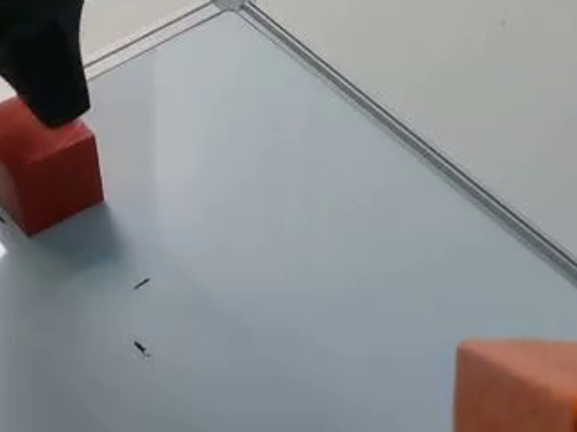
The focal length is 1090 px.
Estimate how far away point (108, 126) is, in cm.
65.1
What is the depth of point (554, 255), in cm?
63.0
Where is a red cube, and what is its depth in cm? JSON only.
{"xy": [40, 172], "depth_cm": 56.4}
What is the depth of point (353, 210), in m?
0.63
